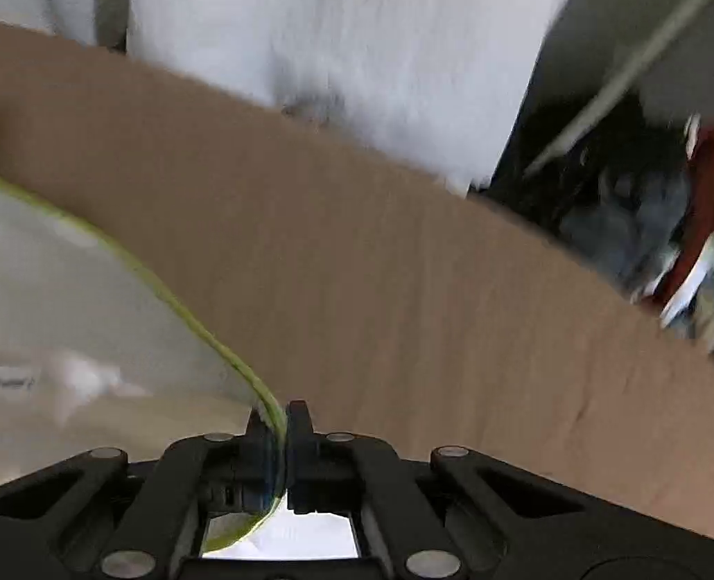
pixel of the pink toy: Not visible.
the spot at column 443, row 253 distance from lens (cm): 39.2
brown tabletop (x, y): column 356, row 248
